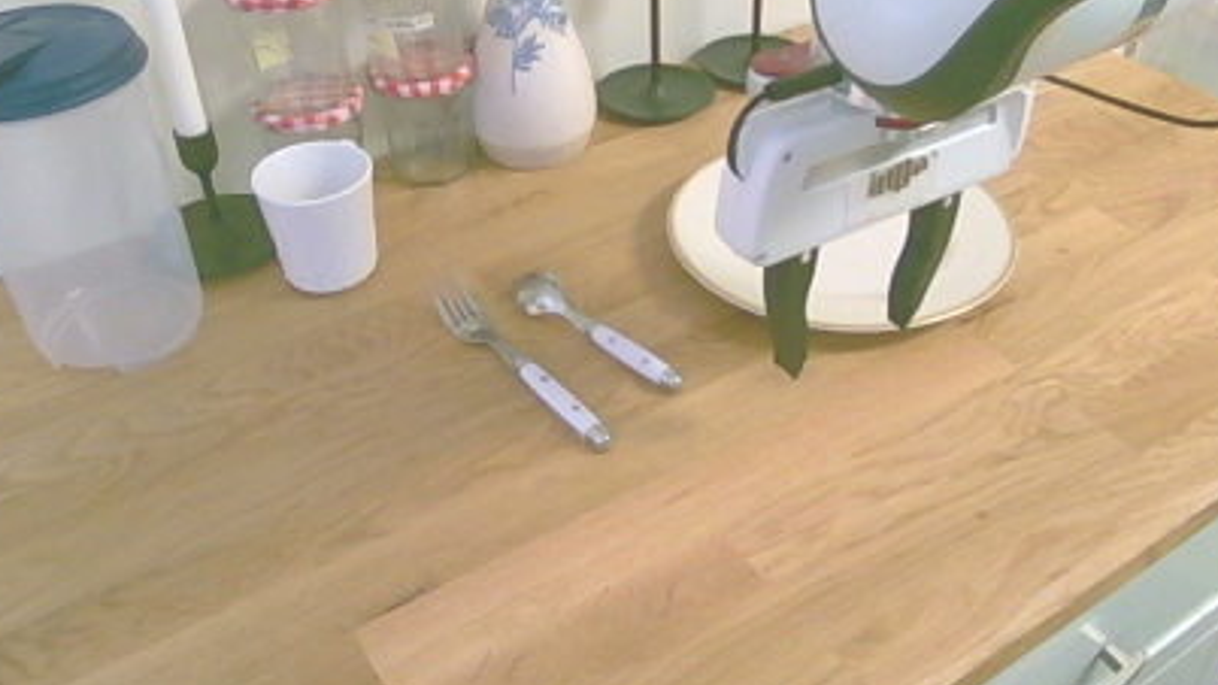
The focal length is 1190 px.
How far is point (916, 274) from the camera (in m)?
0.710
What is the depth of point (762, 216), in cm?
59.3
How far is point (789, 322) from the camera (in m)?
0.671
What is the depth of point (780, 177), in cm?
58.5
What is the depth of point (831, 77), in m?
0.589
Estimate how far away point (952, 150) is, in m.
0.650
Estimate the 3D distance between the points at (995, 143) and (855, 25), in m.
0.251
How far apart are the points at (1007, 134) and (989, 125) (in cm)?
1.8
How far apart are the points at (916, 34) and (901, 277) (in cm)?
30.8
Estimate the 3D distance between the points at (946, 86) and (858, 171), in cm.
17.7
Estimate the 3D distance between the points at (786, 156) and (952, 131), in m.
0.121
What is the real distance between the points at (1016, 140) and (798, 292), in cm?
15.5
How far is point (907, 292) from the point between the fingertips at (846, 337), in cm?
4.6
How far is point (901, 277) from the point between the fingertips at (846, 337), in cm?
5.0
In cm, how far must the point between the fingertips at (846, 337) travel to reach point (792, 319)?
6.7
